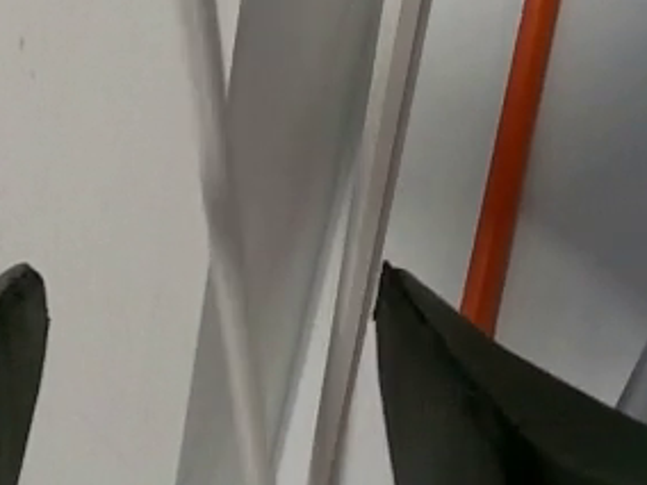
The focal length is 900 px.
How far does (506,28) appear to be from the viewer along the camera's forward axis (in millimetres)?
155

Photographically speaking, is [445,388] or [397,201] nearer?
[445,388]

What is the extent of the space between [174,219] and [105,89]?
1.65 inches

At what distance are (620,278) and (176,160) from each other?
0.121m

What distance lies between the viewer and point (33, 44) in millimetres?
263

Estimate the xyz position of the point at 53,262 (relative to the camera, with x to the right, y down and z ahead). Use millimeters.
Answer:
(-91, 7, 295)

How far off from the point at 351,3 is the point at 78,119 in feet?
0.395

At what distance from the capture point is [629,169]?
0.148m

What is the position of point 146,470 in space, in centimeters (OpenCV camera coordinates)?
(-5.8, 7.5, 29.4)

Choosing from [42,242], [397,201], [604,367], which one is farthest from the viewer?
[42,242]

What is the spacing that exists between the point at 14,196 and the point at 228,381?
13.2cm

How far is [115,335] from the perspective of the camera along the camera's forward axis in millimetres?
281

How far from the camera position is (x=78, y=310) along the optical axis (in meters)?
0.292

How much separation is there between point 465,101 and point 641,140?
33 mm

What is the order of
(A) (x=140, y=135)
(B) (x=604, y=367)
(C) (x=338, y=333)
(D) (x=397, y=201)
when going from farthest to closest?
(A) (x=140, y=135) → (C) (x=338, y=333) → (D) (x=397, y=201) → (B) (x=604, y=367)

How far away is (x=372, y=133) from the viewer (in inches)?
7.18

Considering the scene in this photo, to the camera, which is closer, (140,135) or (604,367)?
(604,367)

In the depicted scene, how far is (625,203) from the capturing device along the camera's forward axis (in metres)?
0.151

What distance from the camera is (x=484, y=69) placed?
161 millimetres

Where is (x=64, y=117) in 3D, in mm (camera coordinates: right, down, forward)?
(-78, -38, 262)

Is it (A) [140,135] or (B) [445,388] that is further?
(A) [140,135]

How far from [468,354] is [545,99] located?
6.3 centimetres

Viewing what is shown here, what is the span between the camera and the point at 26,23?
26.1 centimetres
